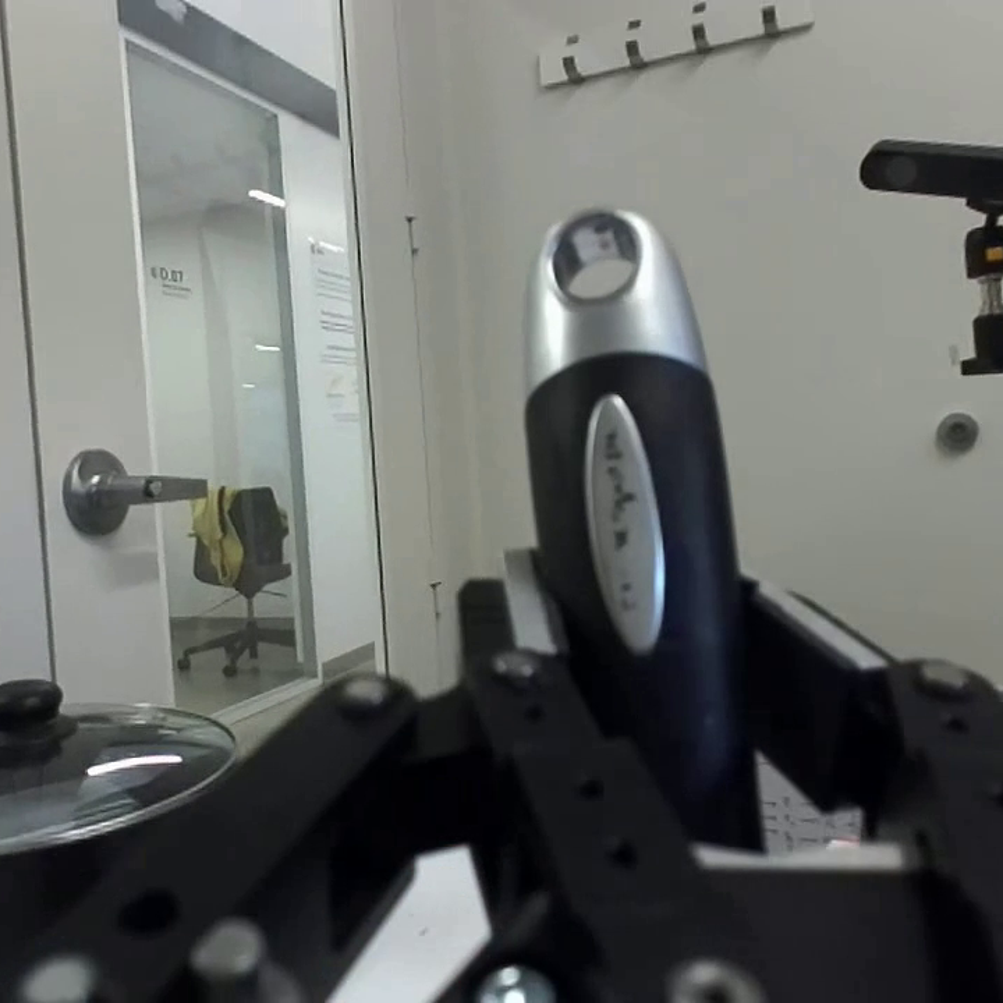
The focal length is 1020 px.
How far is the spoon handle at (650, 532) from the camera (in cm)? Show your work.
True size ≈ 2.8 cm
Endpoints: (538, 547), (732, 522)
Size in pixels = √((732 - 538)² + (547 - 522)²) = 196 px
Distance = focal length · true size / size in pixels = 1020 · 2.8 / 196 = 14.6 cm
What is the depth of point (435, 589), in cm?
196.6
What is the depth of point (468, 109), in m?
1.917
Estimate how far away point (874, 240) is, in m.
1.671
